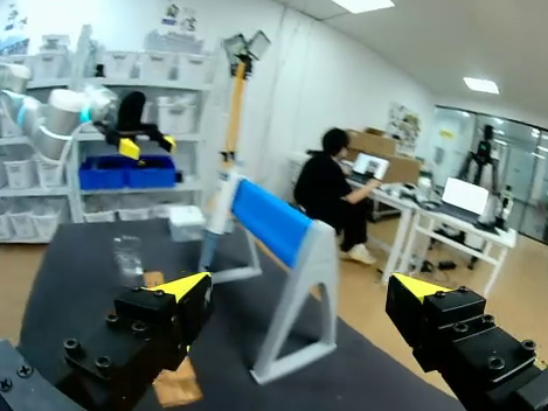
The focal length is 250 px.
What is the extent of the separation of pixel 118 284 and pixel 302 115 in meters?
2.911

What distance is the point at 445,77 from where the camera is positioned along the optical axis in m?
3.303

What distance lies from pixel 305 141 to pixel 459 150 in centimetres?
398.0

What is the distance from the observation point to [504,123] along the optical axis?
10.831 feet

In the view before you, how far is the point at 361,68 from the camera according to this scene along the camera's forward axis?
3.176 m

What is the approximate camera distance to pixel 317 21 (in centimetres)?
255.9

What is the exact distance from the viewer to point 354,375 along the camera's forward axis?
0.338 meters

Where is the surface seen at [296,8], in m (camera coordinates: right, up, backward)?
(0.201, 2.426, -2.335)

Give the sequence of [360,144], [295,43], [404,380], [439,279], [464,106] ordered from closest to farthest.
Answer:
[404,380] < [439,279] < [295,43] < [360,144] < [464,106]

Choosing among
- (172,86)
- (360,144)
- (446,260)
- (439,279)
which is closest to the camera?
(172,86)

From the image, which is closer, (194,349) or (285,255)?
(285,255)

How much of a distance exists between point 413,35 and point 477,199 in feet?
7.846

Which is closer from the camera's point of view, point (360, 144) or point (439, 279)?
point (439, 279)

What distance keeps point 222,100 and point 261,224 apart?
2.355 metres

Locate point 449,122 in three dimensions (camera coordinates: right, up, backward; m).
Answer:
(4.081, 1.935, -4.479)

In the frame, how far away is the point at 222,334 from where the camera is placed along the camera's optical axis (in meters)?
0.417

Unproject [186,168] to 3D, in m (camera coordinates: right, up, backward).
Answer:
(-0.925, 0.372, -2.458)

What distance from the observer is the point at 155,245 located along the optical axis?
674 millimetres

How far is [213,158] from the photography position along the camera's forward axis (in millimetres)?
2562

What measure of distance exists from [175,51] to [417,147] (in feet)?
16.126

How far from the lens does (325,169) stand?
171.4cm

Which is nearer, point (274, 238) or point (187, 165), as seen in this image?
point (274, 238)

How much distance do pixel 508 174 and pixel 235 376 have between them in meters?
5.800
